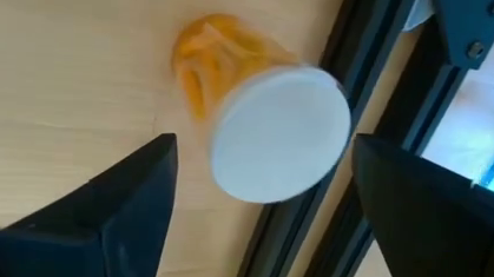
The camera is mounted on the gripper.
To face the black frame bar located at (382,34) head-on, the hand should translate 5.8 cm right and 2.1 cm up.
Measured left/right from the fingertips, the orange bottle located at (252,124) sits 0.3 cm left.
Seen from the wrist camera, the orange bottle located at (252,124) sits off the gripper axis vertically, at 1.2 cm up.
